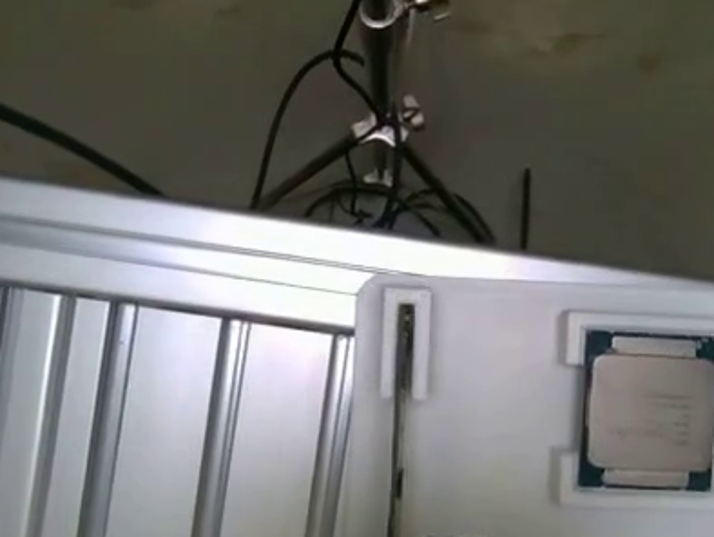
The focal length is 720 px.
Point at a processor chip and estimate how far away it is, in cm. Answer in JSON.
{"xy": [649, 405], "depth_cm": 23.4}
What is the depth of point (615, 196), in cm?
112.6
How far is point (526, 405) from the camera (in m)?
0.246
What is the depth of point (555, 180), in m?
1.123
